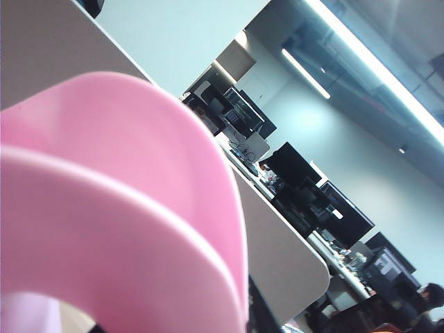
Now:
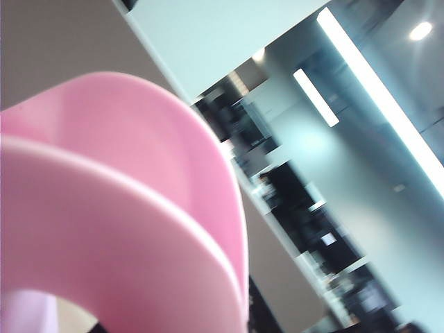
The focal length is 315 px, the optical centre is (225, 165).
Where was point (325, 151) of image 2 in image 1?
[322, 127]
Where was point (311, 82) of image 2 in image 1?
[296, 61]
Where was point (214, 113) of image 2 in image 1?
[205, 106]
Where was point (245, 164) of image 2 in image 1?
[243, 154]
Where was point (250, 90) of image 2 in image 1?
[238, 79]
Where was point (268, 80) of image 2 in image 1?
[256, 63]
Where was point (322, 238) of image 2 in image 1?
[332, 213]
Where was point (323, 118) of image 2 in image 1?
[318, 93]
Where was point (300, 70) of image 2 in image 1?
[284, 50]
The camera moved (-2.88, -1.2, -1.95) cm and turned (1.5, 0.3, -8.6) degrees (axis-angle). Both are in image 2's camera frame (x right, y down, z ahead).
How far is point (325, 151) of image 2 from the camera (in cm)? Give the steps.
Same point in image 1: (322, 127)
Lens distortion: small
Without the rotation = (322, 127) rotated by (-1.5, -0.3, 8.6) degrees = (324, 150)
Shift in x = 324 − 325 = -1 px, too small to triangulate
Estimated depth ≈ 514.5 cm
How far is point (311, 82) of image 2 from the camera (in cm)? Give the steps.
Same point in image 1: (296, 61)
Lens distortion: small
Without the rotation = (296, 61) rotated by (-1.5, -0.3, 8.6) degrees = (308, 82)
Shift in x = 308 − 311 = -3 px, too small to triangulate
Estimated depth ≈ 528.7 cm
